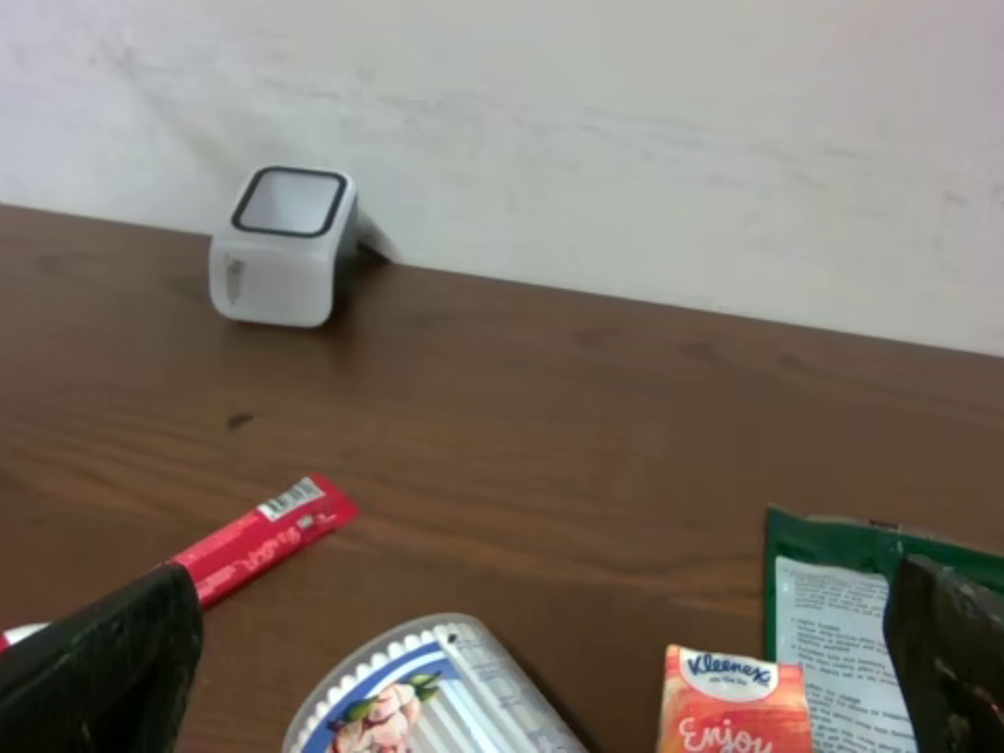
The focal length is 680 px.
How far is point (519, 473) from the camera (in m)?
0.389
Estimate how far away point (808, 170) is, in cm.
55.1
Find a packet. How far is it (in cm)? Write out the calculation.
Position in the image: (735, 699)
Endpoints: (664, 698), (804, 698)
Size in pixels = 804 - 664 = 140 px
Real size ~ 4.9 cm
Distance = focal length * real size / size in pixels = 680 * 4.9 / 140 = 23.8 cm
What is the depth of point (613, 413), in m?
0.455
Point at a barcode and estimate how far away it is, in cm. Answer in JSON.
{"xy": [302, 492], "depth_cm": 33.8}
